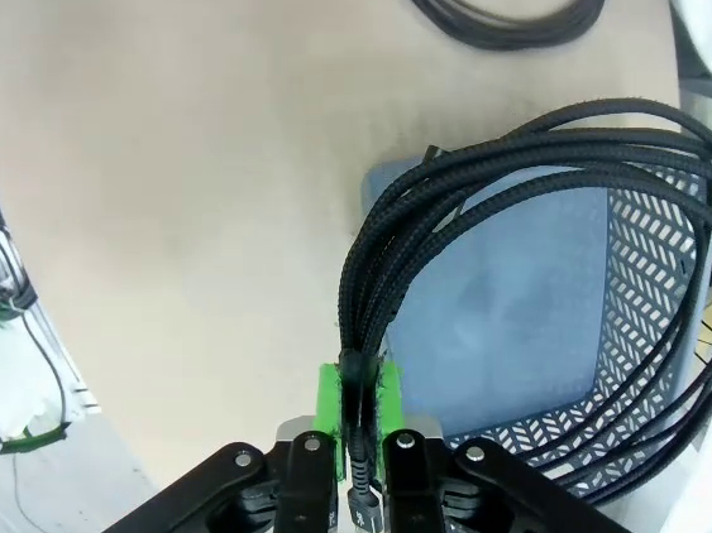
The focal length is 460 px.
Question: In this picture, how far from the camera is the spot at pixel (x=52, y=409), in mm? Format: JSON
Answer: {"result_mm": 545}

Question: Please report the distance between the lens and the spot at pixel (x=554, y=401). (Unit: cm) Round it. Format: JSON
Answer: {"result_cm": 43}

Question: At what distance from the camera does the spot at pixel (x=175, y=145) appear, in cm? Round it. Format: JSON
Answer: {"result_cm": 31}

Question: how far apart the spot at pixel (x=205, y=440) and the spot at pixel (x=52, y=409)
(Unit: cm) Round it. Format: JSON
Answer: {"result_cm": 32}

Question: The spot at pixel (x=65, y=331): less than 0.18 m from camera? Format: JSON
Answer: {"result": false}

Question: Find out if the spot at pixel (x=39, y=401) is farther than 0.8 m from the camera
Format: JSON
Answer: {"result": false}

